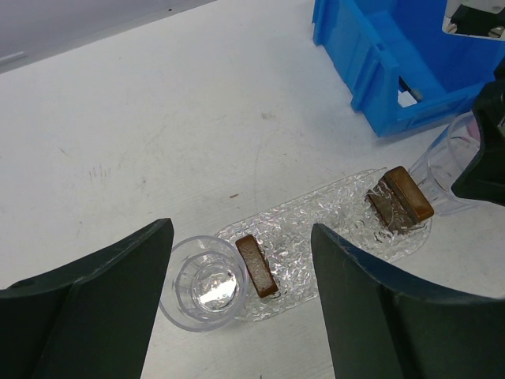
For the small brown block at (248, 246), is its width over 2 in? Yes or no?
no
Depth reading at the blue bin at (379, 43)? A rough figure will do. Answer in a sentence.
Its depth is about 13 in.
